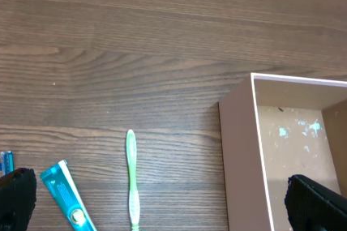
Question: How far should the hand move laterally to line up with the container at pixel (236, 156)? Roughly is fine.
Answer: For the container at pixel (236, 156): 0.10 m right.

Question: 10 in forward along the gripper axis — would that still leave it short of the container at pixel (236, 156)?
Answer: No

